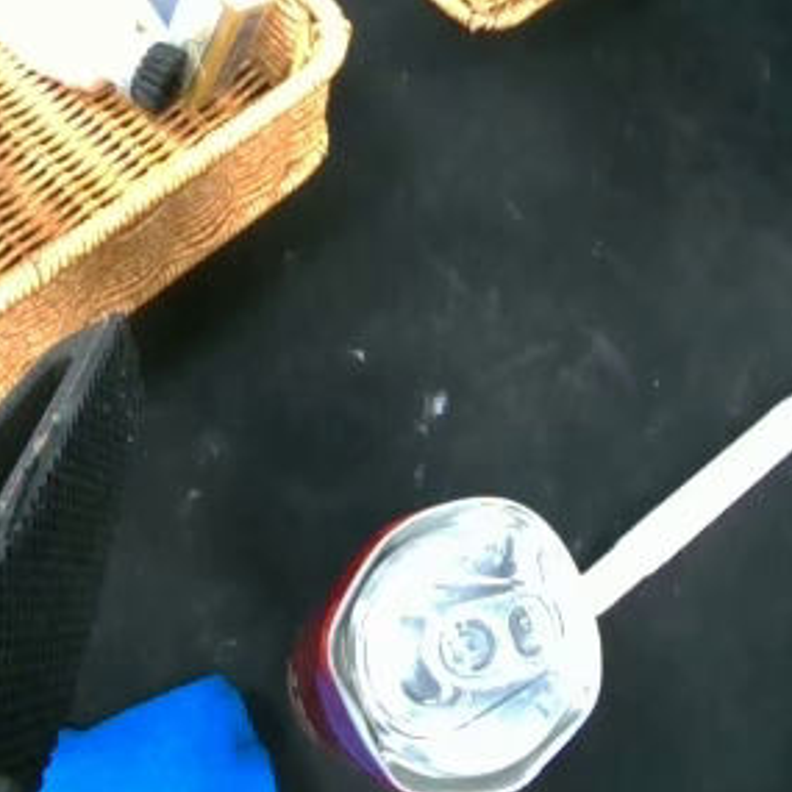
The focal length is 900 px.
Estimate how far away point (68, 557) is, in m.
0.10
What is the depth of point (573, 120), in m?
0.40
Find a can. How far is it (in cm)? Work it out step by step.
Position in the image: (448, 671)
Opposite edges: (372, 773), (552, 529)
Size in the image = sqrt((552 - 372)^2 + (773 - 529)^2) = 303 px
True size ≈ 5.6 cm
Distance from the camera = focal length * true size / size in the image = 900 * 5.6 / 303 = 16.6 cm
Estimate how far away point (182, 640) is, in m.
0.30
